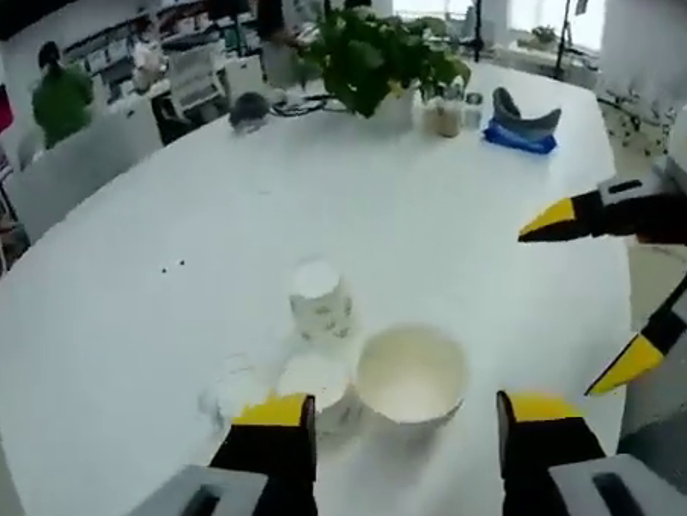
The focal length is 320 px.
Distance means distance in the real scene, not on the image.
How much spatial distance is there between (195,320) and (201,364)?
68 mm

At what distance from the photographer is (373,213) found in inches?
19.64

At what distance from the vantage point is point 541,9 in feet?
9.911

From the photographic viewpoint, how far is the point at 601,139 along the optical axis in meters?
0.690

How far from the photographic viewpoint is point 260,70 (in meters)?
2.652

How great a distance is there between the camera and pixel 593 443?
0.054 m

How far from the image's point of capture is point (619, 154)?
2218mm

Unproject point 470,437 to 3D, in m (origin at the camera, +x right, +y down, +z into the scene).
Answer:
(0.107, 0.165, 0.242)

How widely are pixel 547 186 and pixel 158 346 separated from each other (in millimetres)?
698

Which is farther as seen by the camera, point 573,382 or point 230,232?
point 230,232

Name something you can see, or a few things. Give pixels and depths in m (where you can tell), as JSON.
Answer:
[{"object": "wide open-mouthed cup", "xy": [411, 372]}, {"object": "smaller cup", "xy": [316, 384], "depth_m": 0.219}, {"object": "round white table", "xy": [137, 277], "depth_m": 0.451}, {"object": "potted plant", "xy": [373, 57], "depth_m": 0.562}]

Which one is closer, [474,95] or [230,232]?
[230,232]

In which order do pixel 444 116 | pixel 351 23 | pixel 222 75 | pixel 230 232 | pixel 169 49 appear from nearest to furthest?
pixel 230 232 < pixel 351 23 < pixel 444 116 < pixel 222 75 < pixel 169 49

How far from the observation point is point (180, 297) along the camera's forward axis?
41.0 centimetres

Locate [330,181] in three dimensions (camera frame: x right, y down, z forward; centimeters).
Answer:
(-2.6, -14.0, 58.7)

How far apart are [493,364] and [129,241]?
63.7 centimetres

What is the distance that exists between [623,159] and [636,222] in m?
3.365

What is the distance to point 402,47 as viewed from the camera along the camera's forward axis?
566 millimetres
